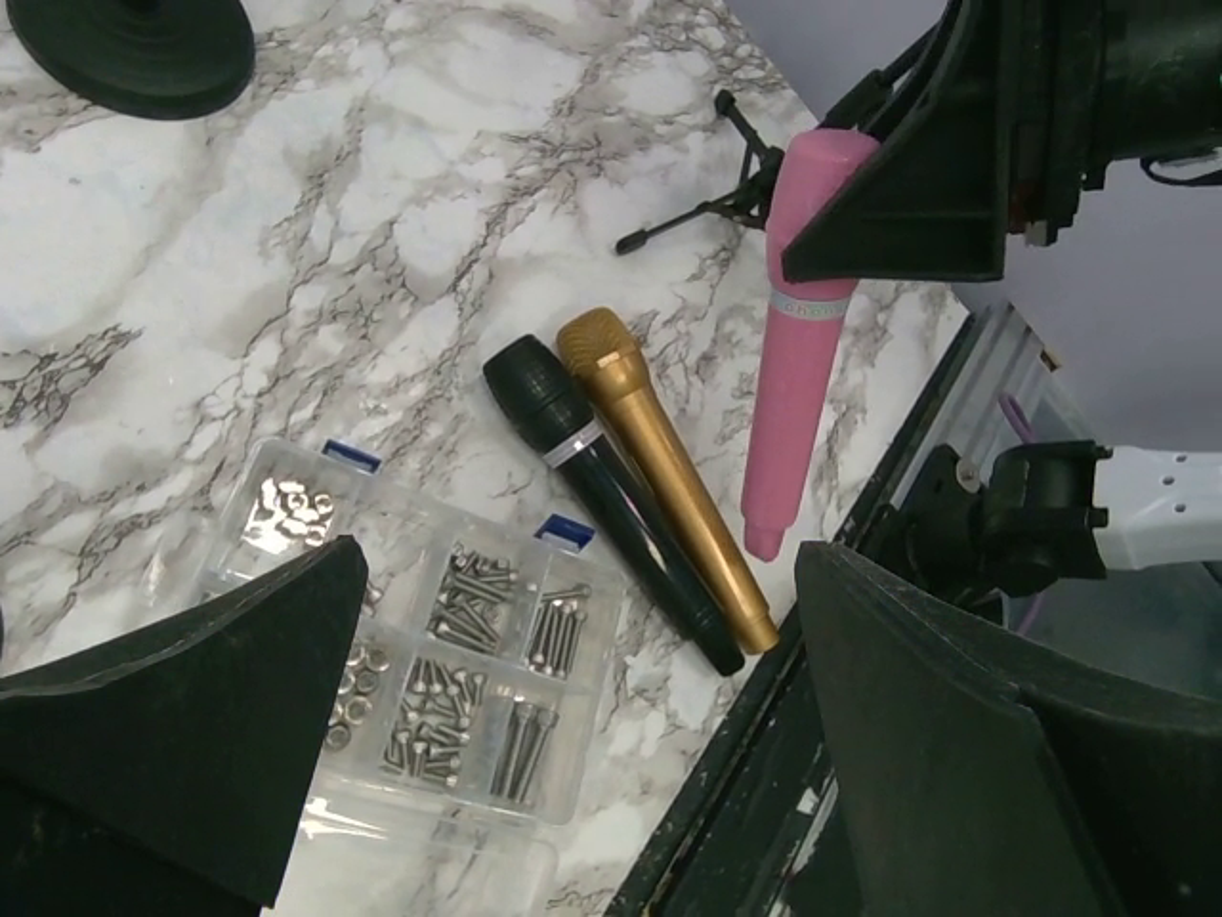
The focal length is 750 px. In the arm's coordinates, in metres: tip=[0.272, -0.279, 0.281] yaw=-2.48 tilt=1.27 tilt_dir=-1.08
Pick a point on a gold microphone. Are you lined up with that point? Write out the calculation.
Gold microphone: pixel (596, 344)
Where the gripper would land if lowered vertically: (351, 667)
Gap right in the picture ≈ 0.108 m
Gap up in the picture ≈ 0.181 m
Picture right, in the arm's axes = (cos(yaw), sin(yaw)) = (cos(-2.48), sin(-2.48)) = (-0.789, -0.614)
Picture up, in the arm's axes = (-sin(yaw), cos(yaw)) = (0.614, -0.789)
Move = gap right × picture right + gap up × picture up = 0.108 × (-0.789, -0.614) + 0.181 × (0.614, -0.789) = (0.026, -0.209) m
New position = tip + move = (0.272, -0.279) + (0.026, -0.209) = (0.298, -0.488) m
Length of the move = √(0.026² + (-0.209)²) = 0.211 m
Lined up (within 0.02 m)? 0.211 ≥ 0.02, so no
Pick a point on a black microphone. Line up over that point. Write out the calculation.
Black microphone: pixel (537, 392)
Where the gripper would land if lowered vertically: (351, 667)
Gap right in the picture ≈ 0.075 m
Gap up in the picture ≈ 0.145 m
Picture right, in the arm's axes = (cos(yaw), sin(yaw)) = (cos(-2.48), sin(-2.48)) = (-0.789, -0.614)
Picture up, in the arm's axes = (-sin(yaw), cos(yaw)) = (0.614, -0.789)
Move = gap right × picture right + gap up × picture up = 0.075 × (-0.789, -0.614) + 0.145 × (0.614, -0.789) = (0.030, -0.160) m
New position = tip + move = (0.272, -0.279) + (0.030, -0.160) = (0.302, -0.439) m
Length of the move = √(0.030² + (-0.160)²) = 0.163 m
Lined up before moving (within 0.02 m)? 0.163 ≥ 0.02, so no
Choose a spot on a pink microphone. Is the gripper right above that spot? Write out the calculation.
Pink microphone: pixel (821, 157)
Where the gripper would land if lowered vertically: (351, 667)
Gap right in the picture ≈ 0.114 m
Gap up in the picture ≈ 0.175 m
Picture right, in the arm's axes = (cos(yaw), sin(yaw)) = (cos(-2.48), sin(-2.48)) = (-0.789, -0.614)
Picture up, in the arm's axes = (-sin(yaw), cos(yaw)) = (0.614, -0.789)
Move = gap right × picture right + gap up × picture up = 0.114 × (-0.789, -0.614) + 0.175 × (0.614, -0.789) = (0.018, -0.208) m
New position = tip + move = (0.272, -0.279) + (0.018, -0.208) = (0.290, -0.487) m
Length of the move = √(0.018² + (-0.208)²) = 0.209 m
Lined up (within 0.02 m)? 0.209 ≥ 0.02, so no
